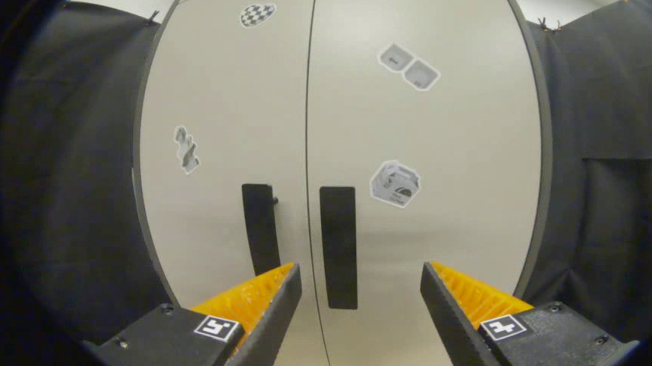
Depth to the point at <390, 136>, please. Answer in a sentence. The point at <390, 136> lies at roughly 21.5cm from the camera.
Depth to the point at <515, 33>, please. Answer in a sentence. The point at <515, 33> lies at roughly 16.6cm from the camera.
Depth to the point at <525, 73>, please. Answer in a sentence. The point at <525, 73> lies at roughly 17.3cm from the camera.
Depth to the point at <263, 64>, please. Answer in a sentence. The point at <263, 64> lies at roughly 22.9cm from the camera.
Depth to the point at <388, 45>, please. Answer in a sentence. The point at <388, 45> lies at roughly 20.2cm from the camera.
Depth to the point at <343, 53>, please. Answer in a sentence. The point at <343, 53> lies at roughly 21.2cm from the camera.
